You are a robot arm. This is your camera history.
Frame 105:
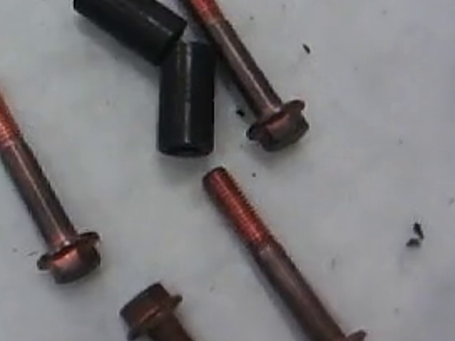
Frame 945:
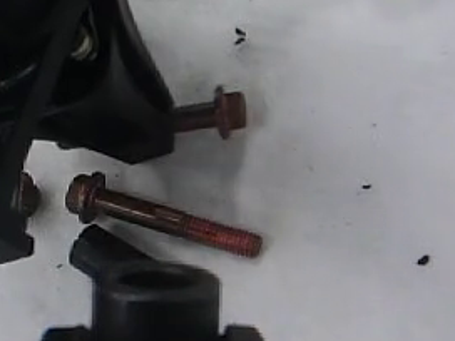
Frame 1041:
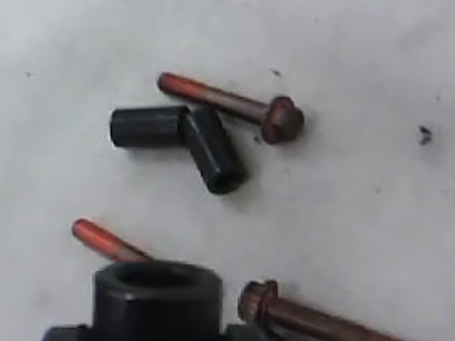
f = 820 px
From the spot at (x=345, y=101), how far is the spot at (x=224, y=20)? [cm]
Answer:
Roughly 7.6 centimeters
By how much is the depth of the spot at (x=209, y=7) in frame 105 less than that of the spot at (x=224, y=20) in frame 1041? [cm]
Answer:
12.6 centimeters
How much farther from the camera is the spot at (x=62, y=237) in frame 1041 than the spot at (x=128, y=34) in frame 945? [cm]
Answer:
10.7 centimeters
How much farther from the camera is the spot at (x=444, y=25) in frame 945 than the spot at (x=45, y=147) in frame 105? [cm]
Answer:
6.2 centimeters
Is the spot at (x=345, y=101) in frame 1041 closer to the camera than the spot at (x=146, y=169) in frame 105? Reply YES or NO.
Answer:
NO
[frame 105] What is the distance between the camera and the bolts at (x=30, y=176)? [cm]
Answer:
Roughly 24.1 centimeters
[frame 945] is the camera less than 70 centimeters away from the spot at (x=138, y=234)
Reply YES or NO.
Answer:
YES
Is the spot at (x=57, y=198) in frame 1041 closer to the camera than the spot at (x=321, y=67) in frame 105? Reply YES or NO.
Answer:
NO
